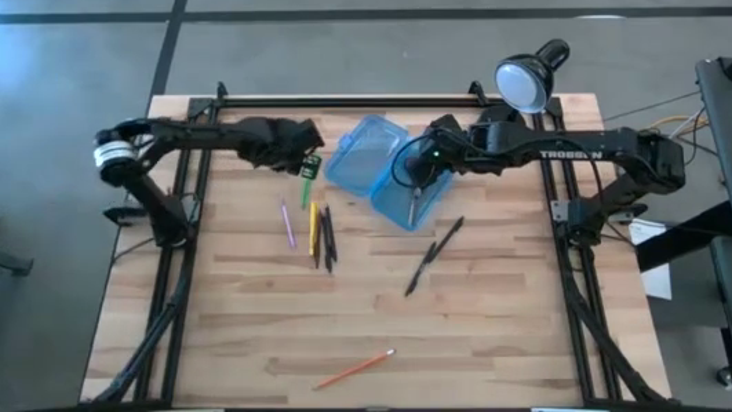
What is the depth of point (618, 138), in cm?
66.8
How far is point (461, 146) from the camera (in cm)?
77.2
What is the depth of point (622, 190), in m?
0.771
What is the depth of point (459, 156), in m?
0.775
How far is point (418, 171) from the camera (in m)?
0.876
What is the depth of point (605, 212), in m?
0.847
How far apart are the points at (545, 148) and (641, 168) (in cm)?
14.1
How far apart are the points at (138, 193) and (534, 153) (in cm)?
68.8
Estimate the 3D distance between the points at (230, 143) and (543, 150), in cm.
53.3
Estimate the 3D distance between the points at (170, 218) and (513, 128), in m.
0.686
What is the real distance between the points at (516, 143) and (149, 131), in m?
0.603
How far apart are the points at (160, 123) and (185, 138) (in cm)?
4.5
